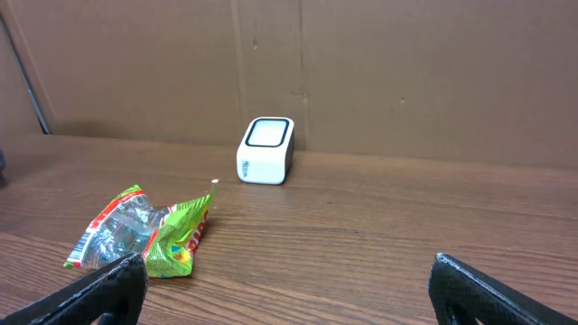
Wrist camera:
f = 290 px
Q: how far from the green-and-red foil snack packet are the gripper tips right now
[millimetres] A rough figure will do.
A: 338
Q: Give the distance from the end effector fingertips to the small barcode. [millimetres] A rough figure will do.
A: 340
